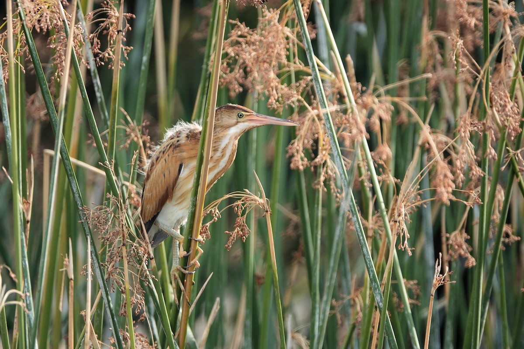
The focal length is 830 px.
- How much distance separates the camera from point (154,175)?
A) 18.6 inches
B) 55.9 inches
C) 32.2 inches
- C
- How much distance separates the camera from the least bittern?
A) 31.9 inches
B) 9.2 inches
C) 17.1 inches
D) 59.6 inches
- A
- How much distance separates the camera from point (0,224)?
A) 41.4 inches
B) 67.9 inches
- A
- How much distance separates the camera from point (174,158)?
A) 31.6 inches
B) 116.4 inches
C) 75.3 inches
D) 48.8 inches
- A
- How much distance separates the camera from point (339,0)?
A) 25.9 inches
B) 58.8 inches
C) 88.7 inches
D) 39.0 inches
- D
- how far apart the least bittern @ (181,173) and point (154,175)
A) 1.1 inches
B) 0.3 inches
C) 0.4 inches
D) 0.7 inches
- A
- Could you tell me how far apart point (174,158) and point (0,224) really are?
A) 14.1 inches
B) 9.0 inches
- A
